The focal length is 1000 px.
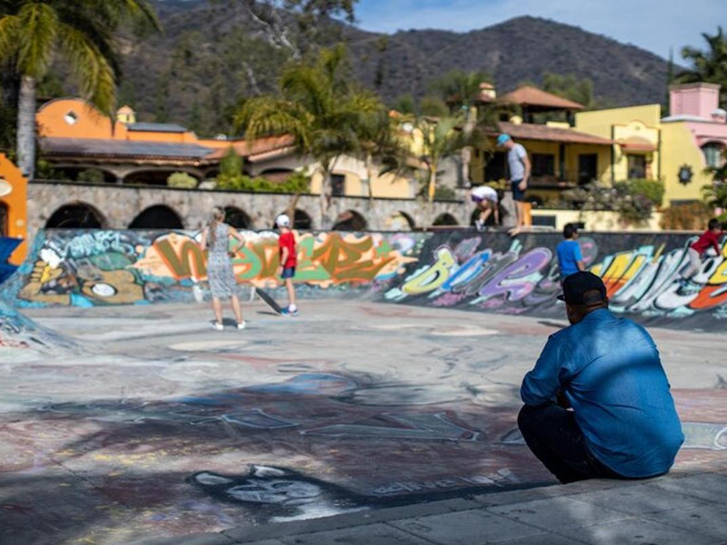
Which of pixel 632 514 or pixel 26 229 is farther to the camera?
pixel 26 229

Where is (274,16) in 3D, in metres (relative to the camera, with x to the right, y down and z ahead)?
(-5.46, -15.77, 61.78)

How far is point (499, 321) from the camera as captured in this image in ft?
54.6

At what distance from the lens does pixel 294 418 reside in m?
7.88

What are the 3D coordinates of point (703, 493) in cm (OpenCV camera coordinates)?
(168, 109, 492)

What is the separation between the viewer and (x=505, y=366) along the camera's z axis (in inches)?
431

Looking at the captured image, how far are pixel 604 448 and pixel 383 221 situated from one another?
33.9m

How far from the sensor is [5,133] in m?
36.2

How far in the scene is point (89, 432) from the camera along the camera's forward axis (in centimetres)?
714

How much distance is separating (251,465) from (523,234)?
1433 centimetres

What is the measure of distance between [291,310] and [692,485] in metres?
12.5

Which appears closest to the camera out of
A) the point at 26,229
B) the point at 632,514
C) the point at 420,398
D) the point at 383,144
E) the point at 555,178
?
the point at 632,514

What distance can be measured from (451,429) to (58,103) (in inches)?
1653

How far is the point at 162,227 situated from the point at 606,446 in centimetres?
3586

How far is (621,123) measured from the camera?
61014 mm

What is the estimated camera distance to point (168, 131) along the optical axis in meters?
49.5

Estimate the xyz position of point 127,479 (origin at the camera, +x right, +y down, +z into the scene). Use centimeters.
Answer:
(-138, 121, 587)

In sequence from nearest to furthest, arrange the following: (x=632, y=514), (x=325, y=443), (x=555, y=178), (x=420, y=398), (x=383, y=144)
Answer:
(x=632, y=514) < (x=325, y=443) < (x=420, y=398) < (x=383, y=144) < (x=555, y=178)

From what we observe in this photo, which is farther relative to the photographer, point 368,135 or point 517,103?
point 517,103

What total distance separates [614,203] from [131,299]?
35961mm

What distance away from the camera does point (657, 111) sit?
60.2 meters

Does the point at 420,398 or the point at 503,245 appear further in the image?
the point at 503,245

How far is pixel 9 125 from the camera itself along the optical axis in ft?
119
